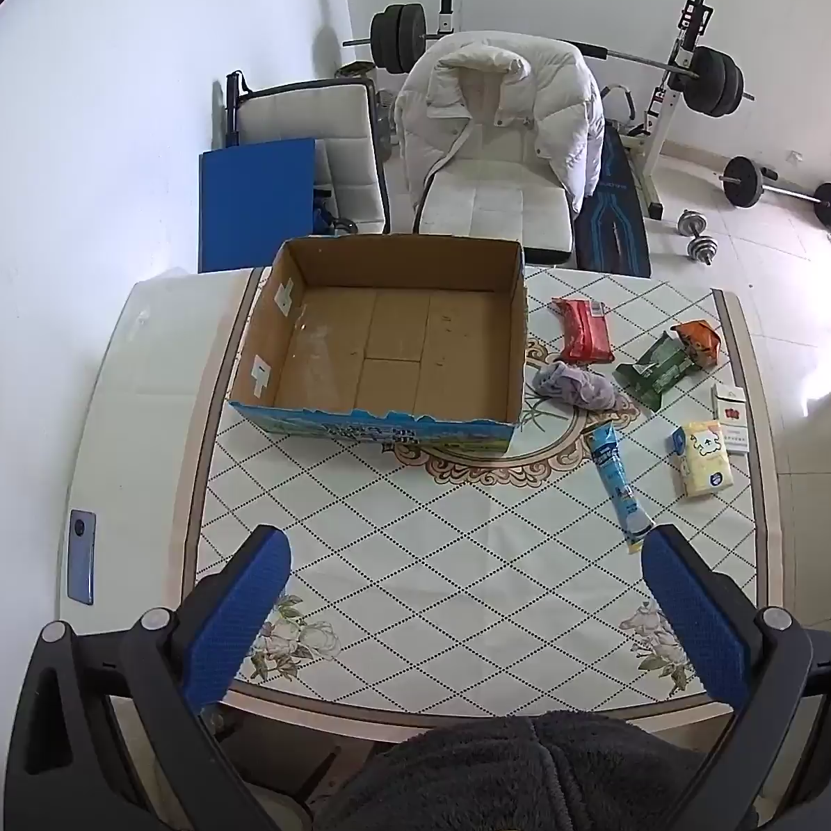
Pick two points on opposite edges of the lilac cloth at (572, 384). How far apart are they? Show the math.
Real size ≈ 11.2 cm
Edge pixels: (536, 373), (615, 398)
Apparent size = √((615 - 536)² + (398 - 373)²) = 83 px
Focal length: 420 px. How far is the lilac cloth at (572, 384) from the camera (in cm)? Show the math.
Depth = focal length · real size / apparent size = 420 · 11.2 / 83 = 56.7 cm
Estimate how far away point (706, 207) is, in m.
1.811
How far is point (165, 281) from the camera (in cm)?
66.5
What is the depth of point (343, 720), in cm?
40.2
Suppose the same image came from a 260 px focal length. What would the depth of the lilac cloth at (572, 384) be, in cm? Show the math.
Depth = focal length · real size / apparent size = 260 · 11.2 / 83 = 35.1 cm
